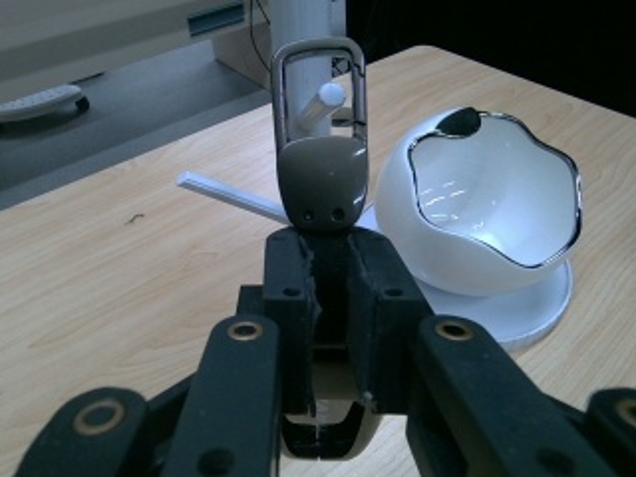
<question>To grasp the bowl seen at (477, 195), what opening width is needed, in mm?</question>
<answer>120 mm</answer>
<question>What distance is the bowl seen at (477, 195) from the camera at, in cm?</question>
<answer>34.0 cm</answer>
